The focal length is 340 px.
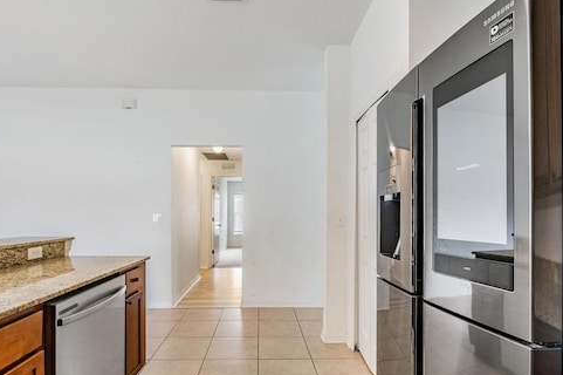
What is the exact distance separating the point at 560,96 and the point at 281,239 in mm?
3740

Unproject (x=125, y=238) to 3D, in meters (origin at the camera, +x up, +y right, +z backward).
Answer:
(-0.66, -2.02, -4.26)

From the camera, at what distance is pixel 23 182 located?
422cm

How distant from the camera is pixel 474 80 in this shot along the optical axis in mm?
1074

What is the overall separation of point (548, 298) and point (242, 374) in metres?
2.20

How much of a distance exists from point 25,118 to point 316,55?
12.3 ft

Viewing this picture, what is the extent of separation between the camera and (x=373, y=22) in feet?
8.62

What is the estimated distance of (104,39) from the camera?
3.11m

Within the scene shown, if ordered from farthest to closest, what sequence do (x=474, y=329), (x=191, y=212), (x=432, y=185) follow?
(x=191, y=212) > (x=432, y=185) > (x=474, y=329)

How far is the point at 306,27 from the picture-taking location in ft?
9.88

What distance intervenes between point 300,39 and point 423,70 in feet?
6.89

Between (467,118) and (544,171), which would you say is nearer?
(544,171)

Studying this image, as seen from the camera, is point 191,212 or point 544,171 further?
point 191,212

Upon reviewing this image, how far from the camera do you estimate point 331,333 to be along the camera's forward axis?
315 centimetres

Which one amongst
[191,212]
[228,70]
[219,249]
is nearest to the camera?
[228,70]

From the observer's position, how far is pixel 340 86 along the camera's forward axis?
3.35m

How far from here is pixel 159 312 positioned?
4.05 meters

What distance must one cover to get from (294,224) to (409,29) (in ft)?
9.48

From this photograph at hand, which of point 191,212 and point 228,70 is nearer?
point 228,70

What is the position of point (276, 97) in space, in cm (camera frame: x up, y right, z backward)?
(116, -7, -453)

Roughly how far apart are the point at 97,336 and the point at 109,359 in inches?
8.7

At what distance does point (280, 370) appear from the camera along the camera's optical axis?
2.55 m

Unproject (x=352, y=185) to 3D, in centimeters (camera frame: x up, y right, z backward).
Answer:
(1, 64, -313)
